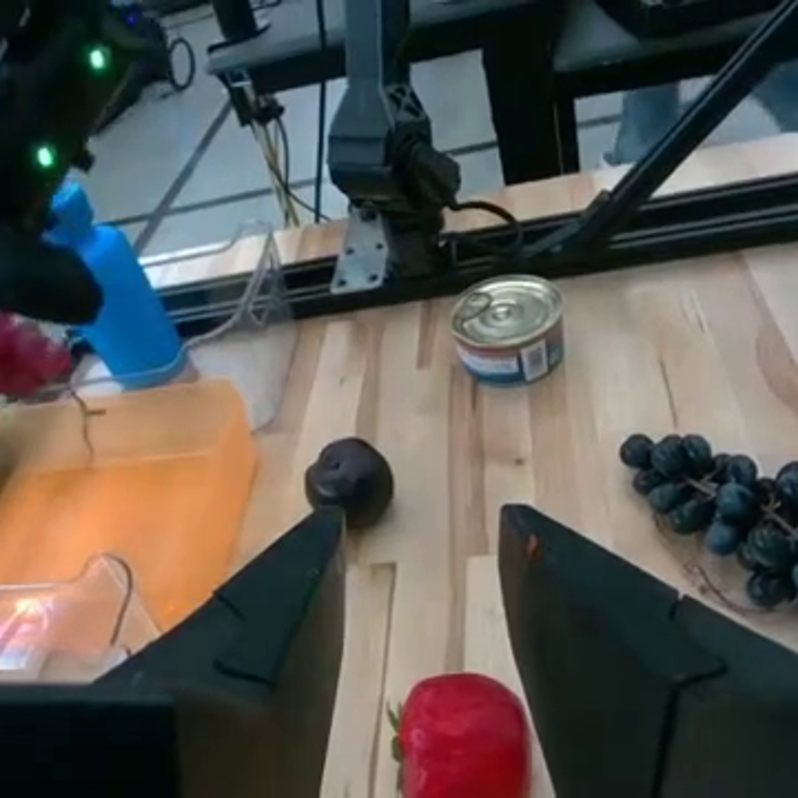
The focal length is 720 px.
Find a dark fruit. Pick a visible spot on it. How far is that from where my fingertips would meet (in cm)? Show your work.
Where the fingertips would meet: at (427, 530), depth ≈ 11.0 cm
Dark fruit: at (346, 475), depth ≈ 45.5 cm
Ahead = object depth - fingertip depth = 45.5 - 11.0 = 34.5 cm
Right of the fingertips ≈ -1.9 cm
Down from the fingertips ≈ 2.5 cm
Total distance = √(ahead² + right² + down²) = √(34.5² + (-1.9)² + 2.5²) = 34.6 cm
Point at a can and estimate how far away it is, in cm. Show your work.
Position in the image: (510, 335)
Opposite edges: (453, 330), (561, 330)
Apparent size = 561 - 453 = 108 px
Actual size ≈ 7.9 cm
Depth = focal length · actual size / apparent size = 720 · 7.9 / 108 = 52.7 cm
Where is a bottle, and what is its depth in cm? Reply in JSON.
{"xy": [136, 342], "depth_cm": 63.1}
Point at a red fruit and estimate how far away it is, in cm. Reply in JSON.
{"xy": [466, 741], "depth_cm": 30.3}
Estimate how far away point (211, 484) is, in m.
0.477
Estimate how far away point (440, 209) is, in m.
0.622
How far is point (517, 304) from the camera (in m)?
0.541
